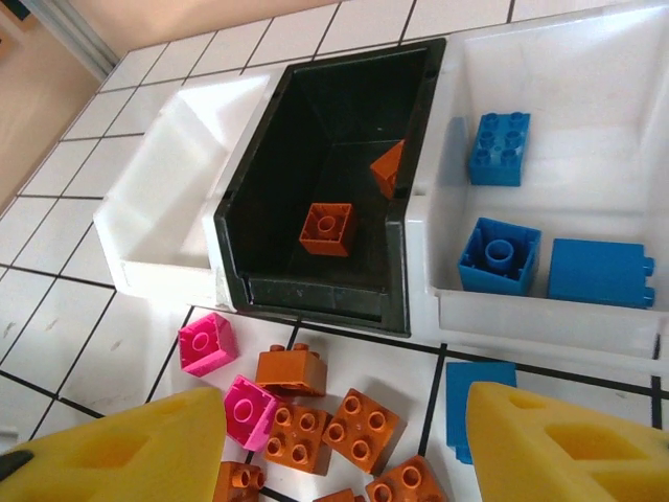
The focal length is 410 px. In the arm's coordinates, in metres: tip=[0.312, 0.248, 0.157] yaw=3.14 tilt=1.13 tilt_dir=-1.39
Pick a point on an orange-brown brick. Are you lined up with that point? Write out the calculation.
Orange-brown brick: pixel (363, 431)
Going straight down, the gripper lands at: (452, 484)
Offset right in the picture ≈ -0.038 m
Offset up in the picture ≈ 0.024 m
Picture right, in the arm's axes = (cos(yaw), sin(yaw)) = (cos(3.14), sin(3.14)) = (-1.000, 0.002)
Picture up, in the arm's axes = (-sin(yaw), cos(yaw)) = (-0.002, -1.000)
Move = offset right × picture right + offset up × picture up = -0.038 × (-1.000, 0.002) + 0.024 × (-0.002, -1.000) = (0.038, -0.024) m
Goal = tip + move = (0.312, 0.248) + (0.038, -0.024) = (0.350, 0.224) m
Distance to move = √(0.038² + (-0.024)²) = 0.045 m
Lined up (within 0.02 m)? 0.045 ≥ 0.02, so no
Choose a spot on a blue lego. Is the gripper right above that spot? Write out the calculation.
Blue lego: pixel (600, 272)
Going straight down, the gripper lands at: (452, 484)
Offset right in the picture ≈ 0.089 m
Offset up in the picture ≈ 0.078 m
Picture right, in the arm's axes = (cos(yaw), sin(yaw)) = (cos(3.14), sin(3.14)) = (-1.000, 0.002)
Picture up, in the arm's axes = (-sin(yaw), cos(yaw)) = (-0.002, -1.000)
Move = offset right × picture right + offset up × picture up = 0.089 × (-1.000, 0.002) + 0.078 × (-0.002, -1.000) = (-0.089, -0.078) m
Goal = tip + move = (0.312, 0.248) + (-0.089, -0.078) = (0.223, 0.170) m
Distance to move = √((-0.089)² + (-0.078)²) = 0.118 m
Lined up (within 0.02 m)? 0.118 ≥ 0.02, so no
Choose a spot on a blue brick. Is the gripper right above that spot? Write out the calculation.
Blue brick: pixel (498, 261)
Going straight down, the gripper lands at: (452, 484)
Offset right in the picture ≈ 0.046 m
Offset up in the picture ≈ 0.090 m
Picture right, in the arm's axes = (cos(yaw), sin(yaw)) = (cos(3.14), sin(3.14)) = (-1.000, 0.002)
Picture up, in the arm's axes = (-sin(yaw), cos(yaw)) = (-0.002, -1.000)
Move = offset right × picture right + offset up × picture up = 0.046 × (-1.000, 0.002) + 0.090 × (-0.002, -1.000) = (-0.046, -0.090) m
Goal = tip + move = (0.312, 0.248) + (-0.046, -0.090) = (0.266, 0.158) m
Distance to move = √((-0.046)² + (-0.090)²) = 0.101 m
Lined up (within 0.02 m)? 0.101 ≥ 0.02, so no
